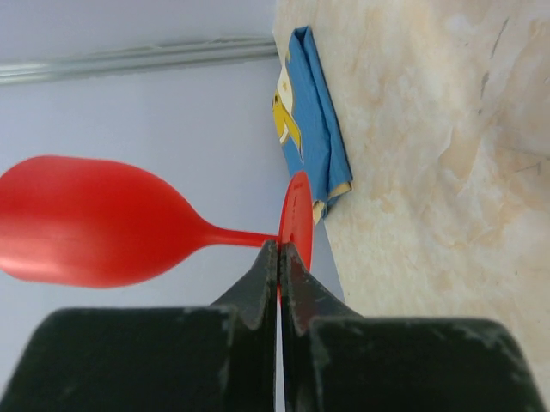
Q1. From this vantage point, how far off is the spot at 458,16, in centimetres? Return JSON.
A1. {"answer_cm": 19.6}

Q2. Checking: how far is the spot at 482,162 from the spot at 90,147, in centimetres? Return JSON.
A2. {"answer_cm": 63.1}

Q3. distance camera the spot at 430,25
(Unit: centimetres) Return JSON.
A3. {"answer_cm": 22.0}

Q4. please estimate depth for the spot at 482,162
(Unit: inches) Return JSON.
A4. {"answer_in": 7.7}

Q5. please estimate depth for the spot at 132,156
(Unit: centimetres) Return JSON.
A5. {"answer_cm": 61.4}

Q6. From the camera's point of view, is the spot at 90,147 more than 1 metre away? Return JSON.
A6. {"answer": false}

